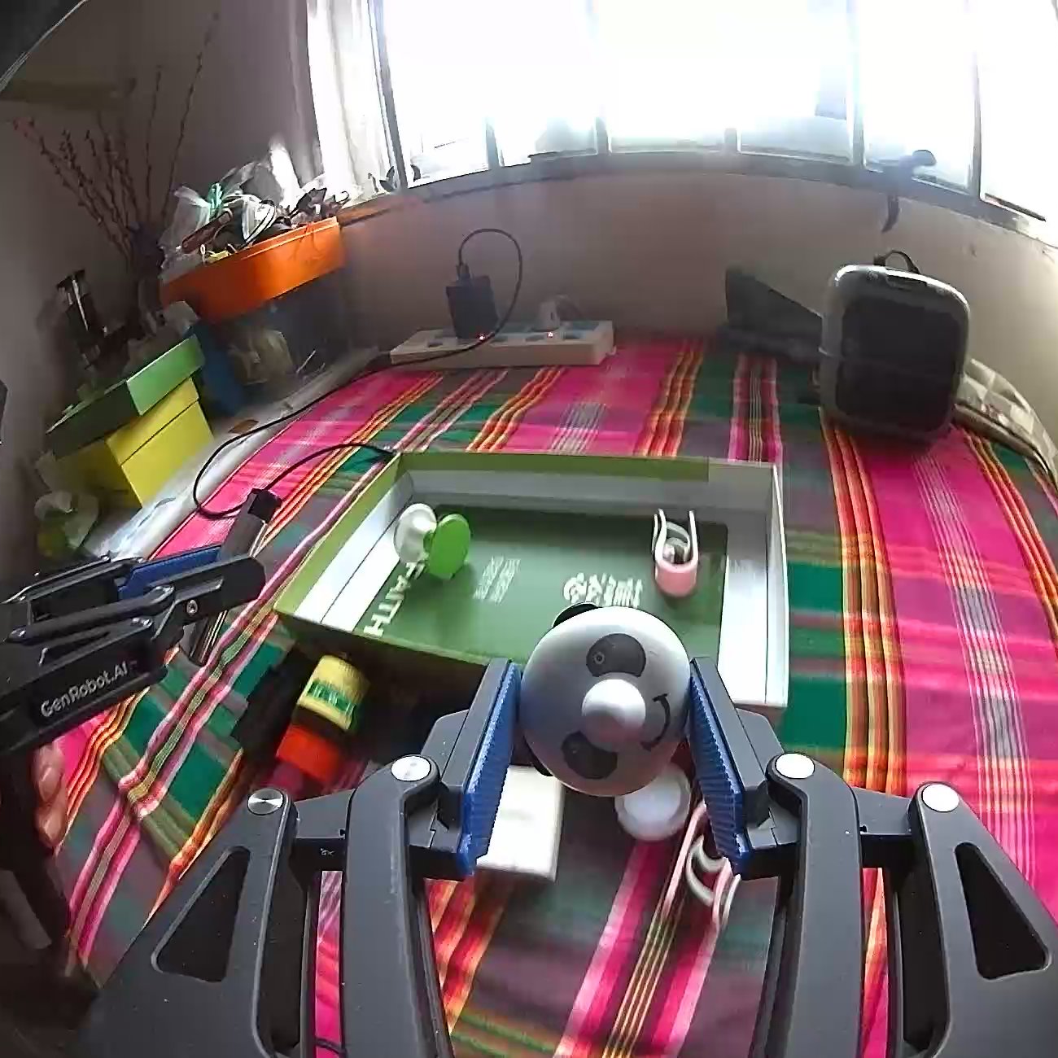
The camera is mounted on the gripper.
Query: The round grey-white panda-face toy: how wide? Tell me briefly.
Result: Probably around 3.8 cm.
